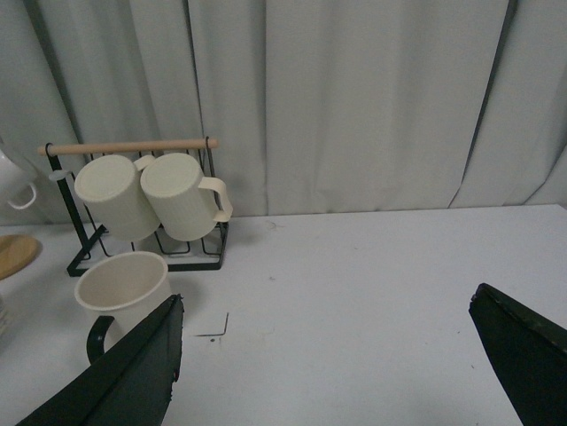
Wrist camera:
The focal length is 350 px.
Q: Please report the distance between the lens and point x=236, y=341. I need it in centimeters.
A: 41.0
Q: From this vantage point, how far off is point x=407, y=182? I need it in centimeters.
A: 61.1
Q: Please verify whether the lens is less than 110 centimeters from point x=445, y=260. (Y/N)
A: Y
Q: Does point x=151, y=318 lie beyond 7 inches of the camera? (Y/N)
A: N
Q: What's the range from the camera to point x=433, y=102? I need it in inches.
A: 20.6
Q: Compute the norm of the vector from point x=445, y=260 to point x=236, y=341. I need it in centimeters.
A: 33.1
